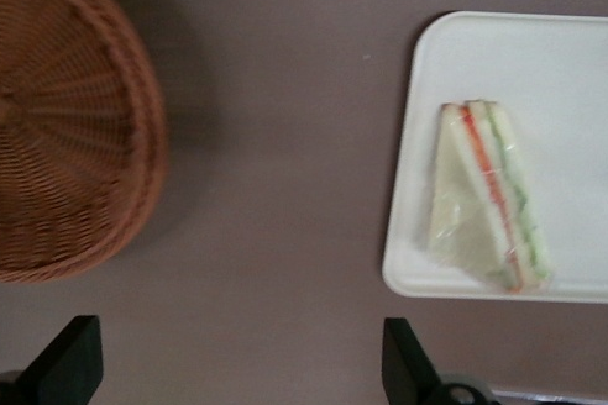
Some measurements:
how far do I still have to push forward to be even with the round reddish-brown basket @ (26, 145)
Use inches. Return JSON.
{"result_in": 9.7}
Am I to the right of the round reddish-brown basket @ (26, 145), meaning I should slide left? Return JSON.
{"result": true}
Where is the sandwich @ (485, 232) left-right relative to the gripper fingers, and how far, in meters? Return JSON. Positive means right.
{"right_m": 0.169}
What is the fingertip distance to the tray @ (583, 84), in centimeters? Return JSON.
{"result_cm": 35.8}
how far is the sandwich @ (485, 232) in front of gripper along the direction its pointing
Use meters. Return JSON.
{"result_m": 0.199}
